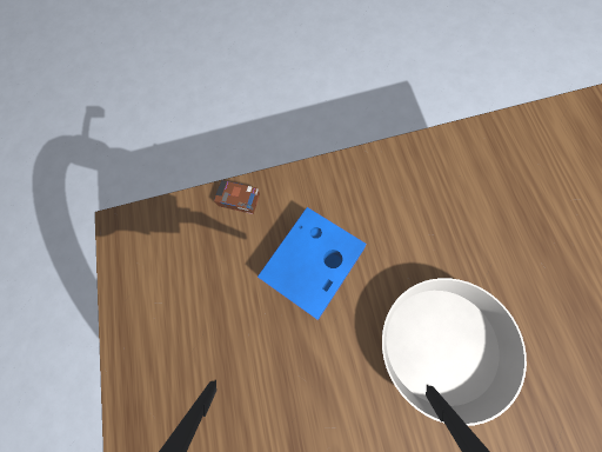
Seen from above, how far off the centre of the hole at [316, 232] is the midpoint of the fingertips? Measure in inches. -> 5 inches
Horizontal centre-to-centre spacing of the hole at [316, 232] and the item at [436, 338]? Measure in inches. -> 7 inches
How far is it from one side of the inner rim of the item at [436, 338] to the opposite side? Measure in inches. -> 5 inches
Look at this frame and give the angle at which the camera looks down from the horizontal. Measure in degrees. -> 73 degrees
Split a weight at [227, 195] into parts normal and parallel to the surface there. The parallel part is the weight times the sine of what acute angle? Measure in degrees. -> 1 degree
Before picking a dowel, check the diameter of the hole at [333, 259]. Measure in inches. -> 1 inch
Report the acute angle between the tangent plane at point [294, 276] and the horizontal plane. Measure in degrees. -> 0 degrees
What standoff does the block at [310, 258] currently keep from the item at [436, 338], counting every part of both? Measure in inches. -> 2 inches
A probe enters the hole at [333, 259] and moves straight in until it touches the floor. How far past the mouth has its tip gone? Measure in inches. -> 1 inch
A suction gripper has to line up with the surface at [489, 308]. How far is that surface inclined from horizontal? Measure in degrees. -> 76 degrees
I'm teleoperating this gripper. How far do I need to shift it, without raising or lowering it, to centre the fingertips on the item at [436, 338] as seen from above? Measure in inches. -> 5 inches
